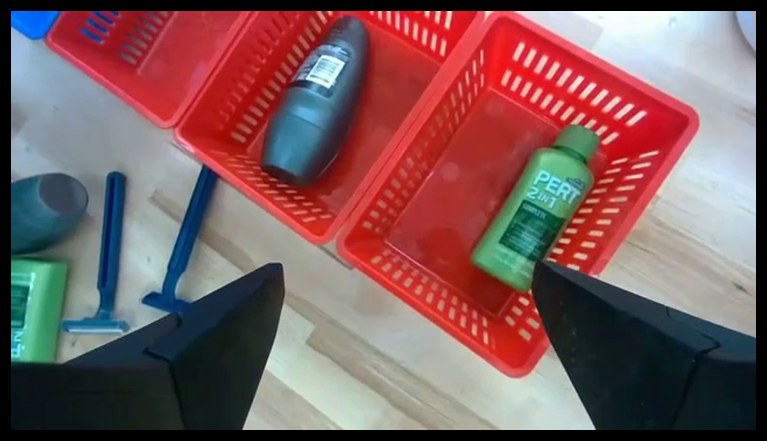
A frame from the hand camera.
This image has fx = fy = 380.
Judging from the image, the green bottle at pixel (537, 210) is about 3.9 inches long.
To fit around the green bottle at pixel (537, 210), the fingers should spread 1.4 inches.
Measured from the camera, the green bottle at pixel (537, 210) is 8.2 inches away.
